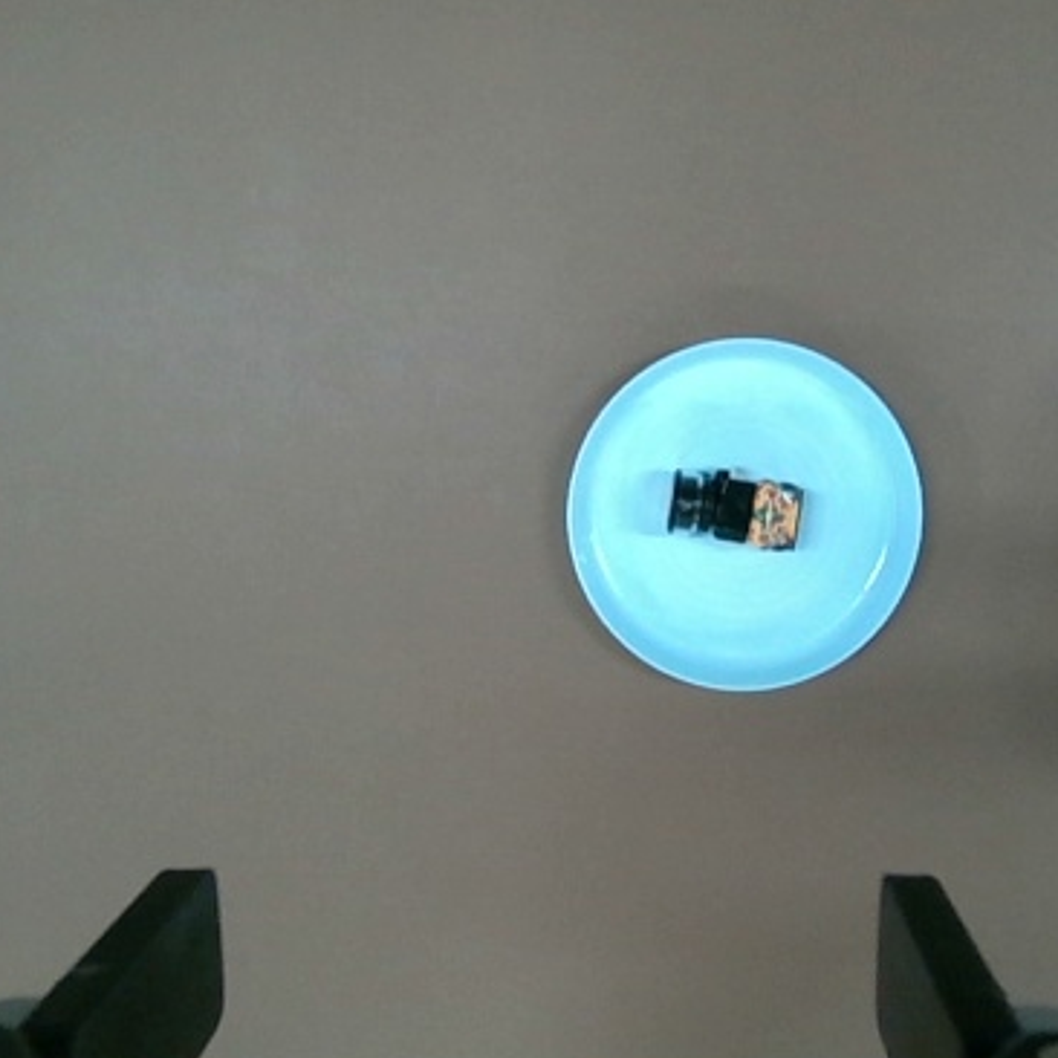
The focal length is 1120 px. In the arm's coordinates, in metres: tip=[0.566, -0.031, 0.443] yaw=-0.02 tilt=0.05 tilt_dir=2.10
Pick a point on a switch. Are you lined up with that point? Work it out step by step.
Switch: at (738, 510)
Going straight down, the gripper lands at: (622, 588)
Offset right in the image ≈ 0.061 m
Offset up in the image ≈ 0.042 m
Image right, in the arm's axes = (cos(yaw), sin(yaw)) = (cos(-0.02), sin(-0.02)) = (1.000, -0.020)
Image up, in the arm's axes = (-sin(yaw), cos(yaw)) = (0.020, 1.000)
Move = offset right · image right + offset up · image up = 0.061 · (1.000, -0.020) + 0.042 · (0.020, 1.000) = (0.062, 0.041) m
New position = tip + move = (0.566, -0.031) + (0.062, 0.041) = (0.628, 0.010) m
Distance to move = √(0.062² + 0.041²) = 0.074 m
Lined up (within 0.02 m)? 0.074 ≥ 0.02, so no
